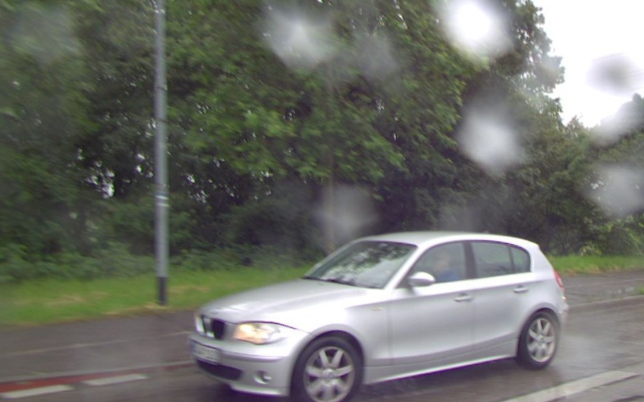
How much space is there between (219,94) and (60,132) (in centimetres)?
994

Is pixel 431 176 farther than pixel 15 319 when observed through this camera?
Yes

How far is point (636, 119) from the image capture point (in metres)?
21.1

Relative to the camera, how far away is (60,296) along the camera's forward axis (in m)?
11.2

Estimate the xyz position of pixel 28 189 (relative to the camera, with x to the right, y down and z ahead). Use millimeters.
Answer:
(-6727, -238, 16387)

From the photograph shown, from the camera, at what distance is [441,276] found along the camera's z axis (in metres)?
6.83

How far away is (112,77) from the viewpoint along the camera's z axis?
21558mm

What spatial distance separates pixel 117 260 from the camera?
46.6 ft

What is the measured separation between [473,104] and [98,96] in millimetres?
11522

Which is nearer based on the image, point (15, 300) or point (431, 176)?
point (15, 300)

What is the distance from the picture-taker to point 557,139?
2833cm

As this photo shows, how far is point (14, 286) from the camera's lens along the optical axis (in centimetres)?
1237

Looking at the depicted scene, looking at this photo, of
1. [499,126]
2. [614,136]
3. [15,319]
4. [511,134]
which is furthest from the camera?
[499,126]

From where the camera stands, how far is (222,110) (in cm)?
1434

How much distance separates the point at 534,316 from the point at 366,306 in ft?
7.20

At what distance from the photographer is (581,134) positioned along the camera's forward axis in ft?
83.4

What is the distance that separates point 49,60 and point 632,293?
13145 mm

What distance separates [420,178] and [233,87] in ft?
28.5

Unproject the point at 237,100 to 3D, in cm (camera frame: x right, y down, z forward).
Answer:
(-169, -198, 1408)

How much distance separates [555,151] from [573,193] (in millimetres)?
2428

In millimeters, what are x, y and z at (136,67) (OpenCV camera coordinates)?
(-5496, -3854, 21121)

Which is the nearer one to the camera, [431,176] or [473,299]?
[473,299]

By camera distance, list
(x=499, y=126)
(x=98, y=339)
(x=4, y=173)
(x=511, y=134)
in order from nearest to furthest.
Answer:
(x=98, y=339), (x=4, y=173), (x=511, y=134), (x=499, y=126)
